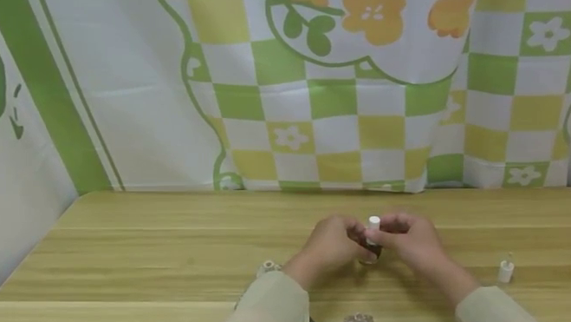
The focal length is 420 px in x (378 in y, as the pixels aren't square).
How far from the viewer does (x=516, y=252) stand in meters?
0.605

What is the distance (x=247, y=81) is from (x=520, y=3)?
1.308ft

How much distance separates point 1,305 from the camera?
634mm

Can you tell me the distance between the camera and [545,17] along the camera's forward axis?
525 millimetres

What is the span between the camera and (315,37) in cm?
57.4

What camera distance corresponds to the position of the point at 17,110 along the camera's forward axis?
2.267 feet

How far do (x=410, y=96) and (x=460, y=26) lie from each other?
0.426 ft

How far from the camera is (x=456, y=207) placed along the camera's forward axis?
0.697 m

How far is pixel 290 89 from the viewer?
2.029 feet

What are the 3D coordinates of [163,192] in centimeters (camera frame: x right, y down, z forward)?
(-21.6, 6.0, 80.4)

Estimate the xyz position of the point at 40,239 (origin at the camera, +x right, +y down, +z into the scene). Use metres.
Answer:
(-0.373, 0.130, 0.724)

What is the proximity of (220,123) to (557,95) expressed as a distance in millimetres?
530

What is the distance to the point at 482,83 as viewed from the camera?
0.622 m

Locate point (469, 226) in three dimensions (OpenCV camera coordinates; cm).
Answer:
(28.7, 11.4, 65.3)

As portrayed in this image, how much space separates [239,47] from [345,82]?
0.160 metres

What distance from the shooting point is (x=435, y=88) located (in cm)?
59.7

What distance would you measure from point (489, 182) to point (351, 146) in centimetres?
27.2

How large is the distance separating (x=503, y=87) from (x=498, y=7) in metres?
0.139
